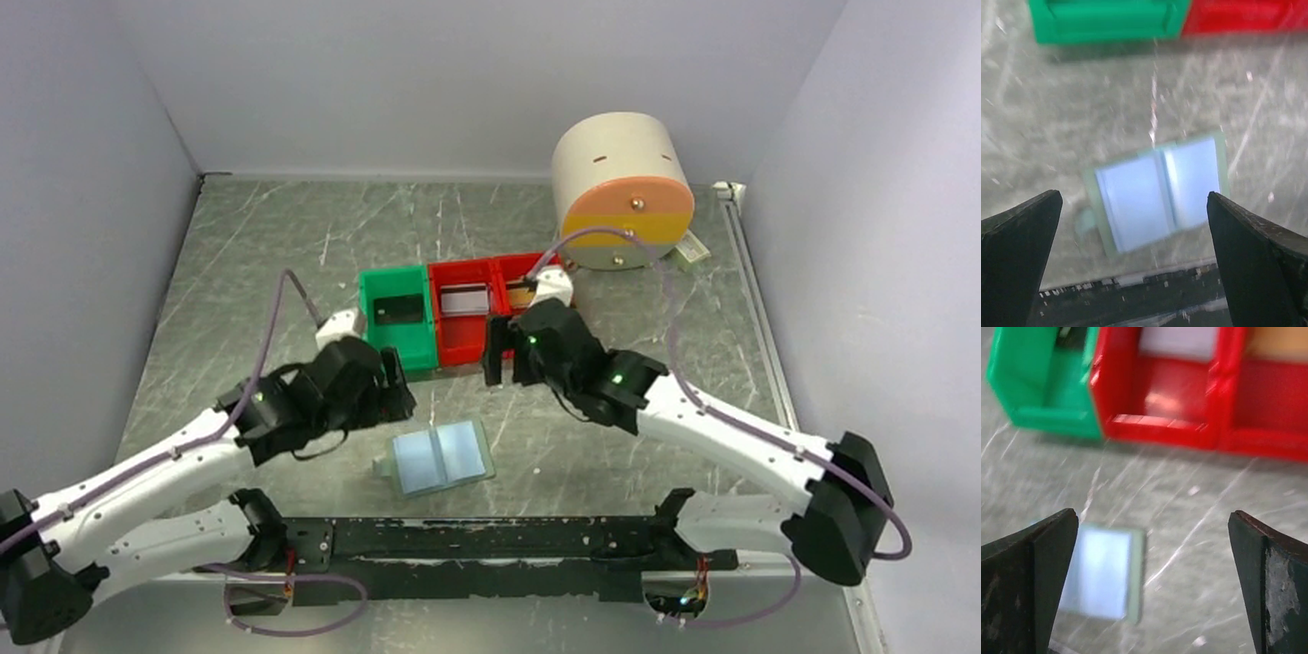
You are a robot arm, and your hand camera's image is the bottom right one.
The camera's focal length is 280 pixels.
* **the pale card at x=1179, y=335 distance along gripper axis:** 9.1 in
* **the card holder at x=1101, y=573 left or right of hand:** left
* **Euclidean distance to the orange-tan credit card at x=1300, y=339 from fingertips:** 10.0 in
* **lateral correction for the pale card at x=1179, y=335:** right
